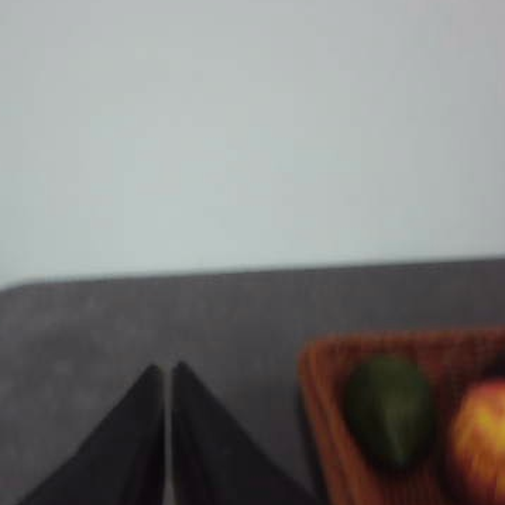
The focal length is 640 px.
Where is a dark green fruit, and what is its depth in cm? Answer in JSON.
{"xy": [388, 401], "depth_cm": 39.5}
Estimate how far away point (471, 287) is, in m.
0.686
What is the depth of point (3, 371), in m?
0.592
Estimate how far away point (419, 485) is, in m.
0.389
